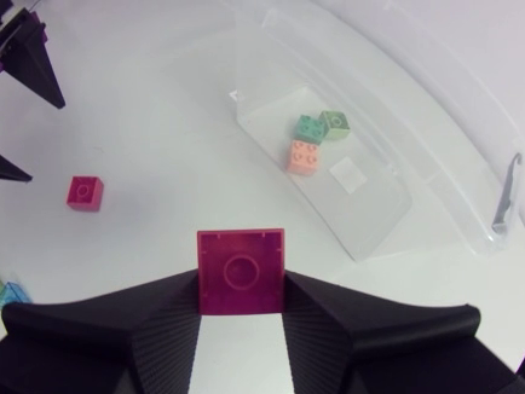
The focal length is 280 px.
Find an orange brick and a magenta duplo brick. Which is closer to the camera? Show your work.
Orange brick: pixel (304, 156), depth ≈ 29.4 cm
Magenta duplo brick: pixel (241, 271), depth ≈ 9.9 cm
Depths: 9.9 < 29.4
Closer: magenta duplo brick
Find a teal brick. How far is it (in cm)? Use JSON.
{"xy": [310, 127], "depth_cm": 31.3}
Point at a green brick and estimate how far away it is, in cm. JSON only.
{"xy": [335, 123], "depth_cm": 32.1}
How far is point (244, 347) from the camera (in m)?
0.231
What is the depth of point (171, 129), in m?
0.312
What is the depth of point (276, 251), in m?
0.099
